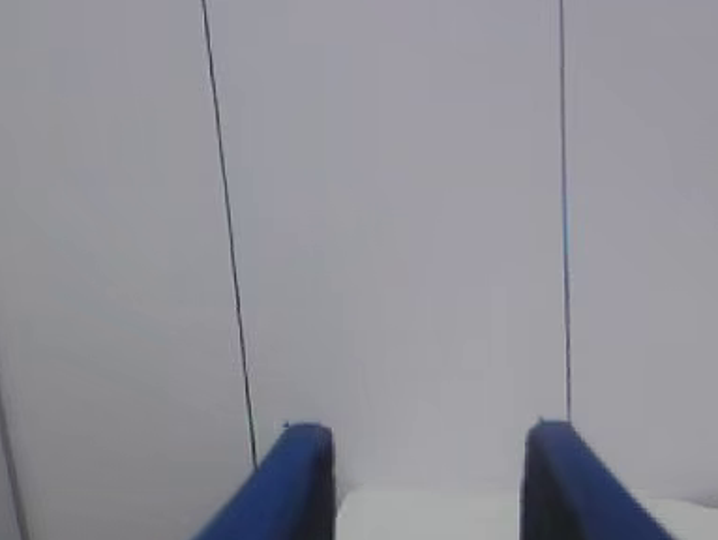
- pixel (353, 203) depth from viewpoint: 39.6 inches
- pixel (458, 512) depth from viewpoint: 41.2 inches
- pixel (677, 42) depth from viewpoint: 34.8 inches
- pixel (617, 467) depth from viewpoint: 40.3 inches
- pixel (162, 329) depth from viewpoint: 44.5 inches
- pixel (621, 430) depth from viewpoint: 39.7 inches
